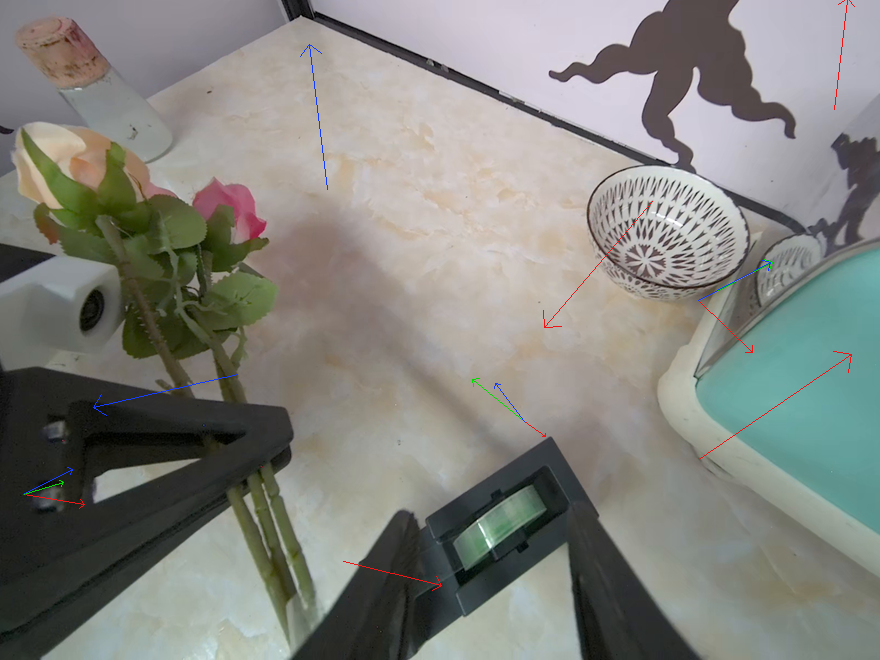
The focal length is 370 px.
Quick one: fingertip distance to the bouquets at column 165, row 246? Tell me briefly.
It's 8.9 inches.
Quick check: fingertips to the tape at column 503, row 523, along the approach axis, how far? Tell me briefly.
2.1 inches along the approach axis.
